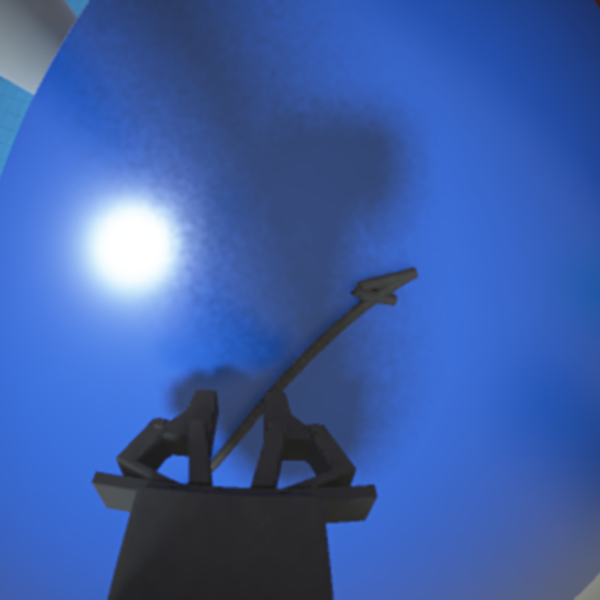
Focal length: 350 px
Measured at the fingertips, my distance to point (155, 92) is 0.148 meters.
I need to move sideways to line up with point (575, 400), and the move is 0.300 meters to the right.
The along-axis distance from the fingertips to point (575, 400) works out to 0.048 meters.
